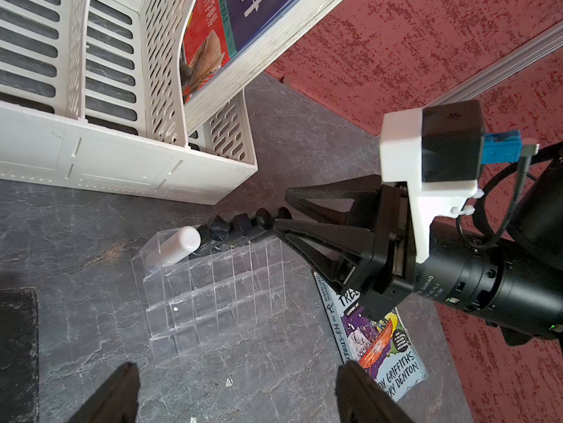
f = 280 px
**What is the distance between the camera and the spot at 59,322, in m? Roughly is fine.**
Estimated at 0.19 m.

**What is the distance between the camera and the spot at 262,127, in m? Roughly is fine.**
Estimated at 0.48 m.

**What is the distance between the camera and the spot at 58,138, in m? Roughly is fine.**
Estimated at 0.17 m.

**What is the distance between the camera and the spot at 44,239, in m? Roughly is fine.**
Estimated at 0.20 m.

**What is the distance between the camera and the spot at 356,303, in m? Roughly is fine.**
Estimated at 0.44 m.

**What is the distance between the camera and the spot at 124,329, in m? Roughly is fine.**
Estimated at 0.22 m.

